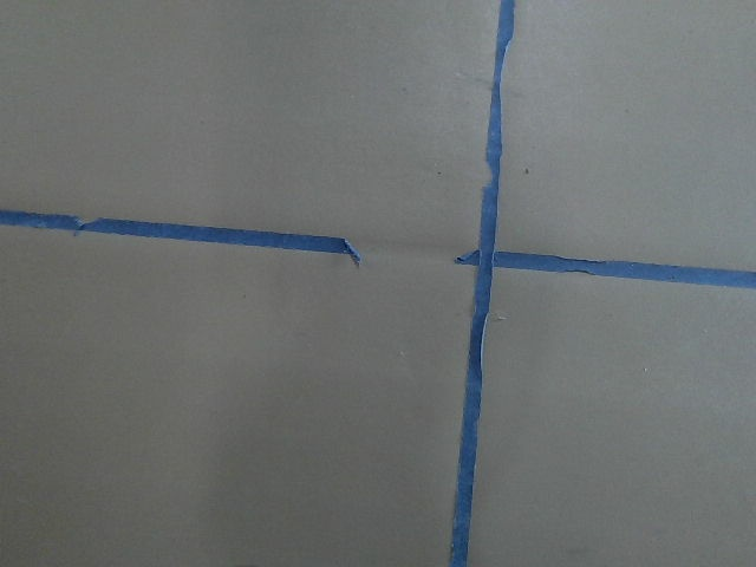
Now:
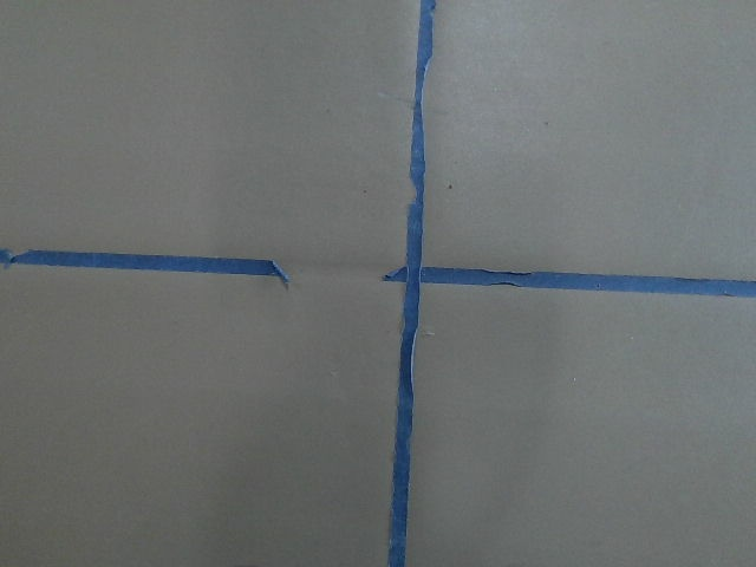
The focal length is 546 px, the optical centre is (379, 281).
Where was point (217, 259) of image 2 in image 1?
[289, 234]
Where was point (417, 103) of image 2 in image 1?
[496, 84]
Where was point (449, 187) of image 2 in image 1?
[525, 171]
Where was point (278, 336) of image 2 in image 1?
[347, 314]
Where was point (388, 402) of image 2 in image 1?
[456, 384]
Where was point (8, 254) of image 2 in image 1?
[77, 221]
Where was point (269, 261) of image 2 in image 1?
[341, 239]
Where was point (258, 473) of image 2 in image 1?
[324, 448]
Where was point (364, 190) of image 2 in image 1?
[439, 171]
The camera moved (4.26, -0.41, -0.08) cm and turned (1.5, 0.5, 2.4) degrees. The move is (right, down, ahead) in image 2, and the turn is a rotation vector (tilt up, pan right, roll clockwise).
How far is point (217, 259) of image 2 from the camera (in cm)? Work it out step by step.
Match in image 1: (289, 234)
Lens distortion: small
With the camera's turn undone = (289, 234) rotated by (-1.5, -0.5, -2.4) degrees = (283, 252)
Disparity in x = 283 - 217 = 66 px
Pixels from centre = 283 - 379 = -96 px
Depth = (focal length × move right - pixels from centre × move ahead) / disparity = (546 × 4.26 - (-96) × (-0.08)) / 66 = (2325.96 - 7.68) / 66 = 2318.28 / 66 = 35.1 cm
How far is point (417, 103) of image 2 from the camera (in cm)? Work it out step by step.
Match in image 1: (496, 84)
Lens distortion: small
With the camera's turn undone = (496, 84) rotated by (-1.5, -0.5, -2.4) degrees = (482, 96)
Disparity in x = 482 - 417 = 65 px
Pixels from centre = 482 - 379 = 103 px
Depth = (focal length × move right - pixels from centre × move ahead) / disparity = (546 × 4.26 - 103 × (-0.08)) / 65 = (2325.96 - (-8.24)) / 65 = 2334.2 / 65 = 35.9 cm
